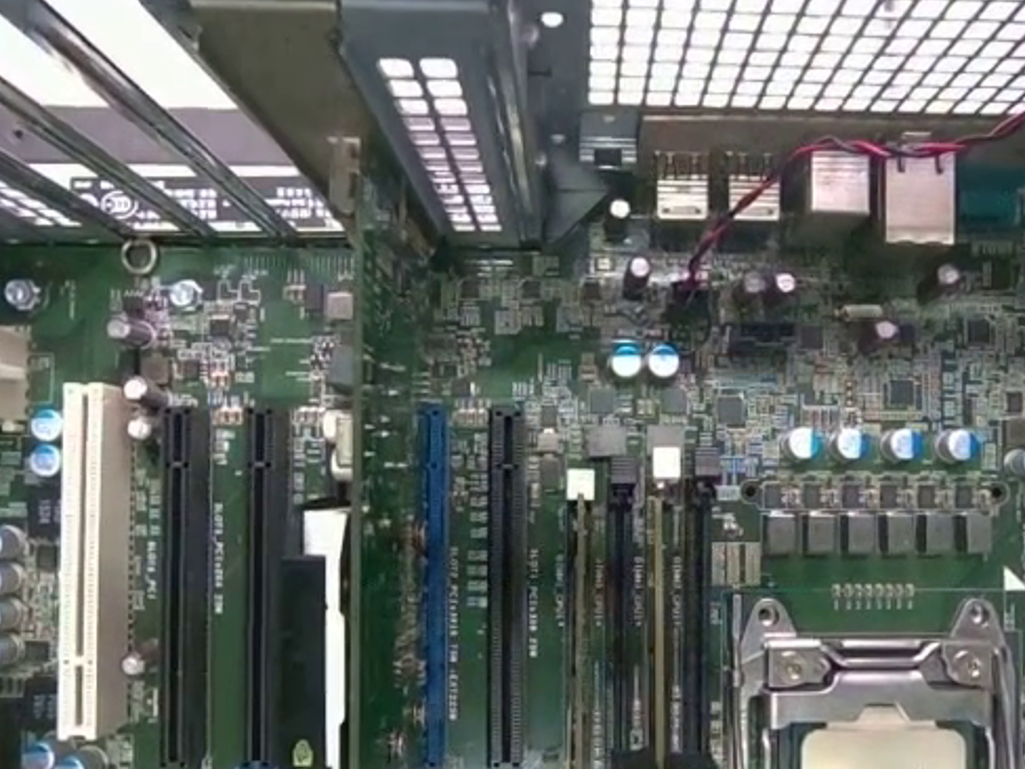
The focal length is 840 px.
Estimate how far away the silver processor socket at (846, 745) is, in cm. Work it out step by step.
Actual size: about 7.5 cm
Edges: (730, 747), (1019, 744)
Size in pixels = sqrt((1019 - 730)^2 + (747 - 744)^2) = 289 px
Depth = focal length * actual size / size in pixels = 840 * 7.5 / 289 = 21.8 cm
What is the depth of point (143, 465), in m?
0.21
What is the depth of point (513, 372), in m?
0.22
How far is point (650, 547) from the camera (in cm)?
21.4
